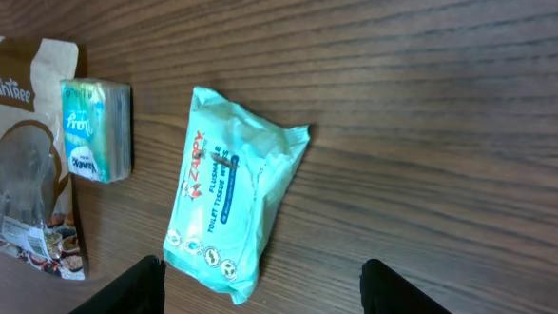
From where this photo was taken, how far away is the spot at [380, 27]? A rough figure will do.
16 centimeters

What's the depth to the spot at [256, 245]? A rough figure will do.
18 centimeters

Find the distance between the spot at [37, 162] and the spot at [89, 170]. A rough figure will do.
7 centimeters

How far into the scene is the spot at [413, 189], counting from the camera? A rough figure will do.
16 centimeters

How do the spot at [37, 162] and the spot at [316, 233] compare, which is closer to the camera?
the spot at [316, 233]

I want the depth gap: how far behind the spot at [281, 138] is the spot at [89, 170]? A rough figure will do.
6 centimeters

What's the as-the-crow-flies distance from the spot at [413, 189] to the spot at [316, 233]? A rough figure will do.
6 centimeters

